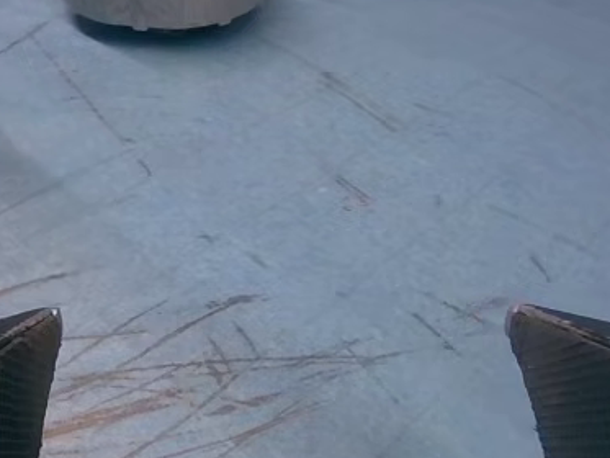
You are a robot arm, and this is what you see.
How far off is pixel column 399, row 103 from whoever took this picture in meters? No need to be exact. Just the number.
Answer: 0.26
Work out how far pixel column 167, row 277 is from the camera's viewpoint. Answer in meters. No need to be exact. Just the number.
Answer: 0.17
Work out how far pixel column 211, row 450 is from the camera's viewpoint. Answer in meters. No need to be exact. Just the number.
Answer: 0.14
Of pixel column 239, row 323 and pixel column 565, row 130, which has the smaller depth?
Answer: pixel column 239, row 323
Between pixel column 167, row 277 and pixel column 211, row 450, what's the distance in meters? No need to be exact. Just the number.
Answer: 0.05
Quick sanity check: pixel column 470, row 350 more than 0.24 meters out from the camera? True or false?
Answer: False
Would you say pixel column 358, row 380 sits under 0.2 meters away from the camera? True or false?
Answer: True
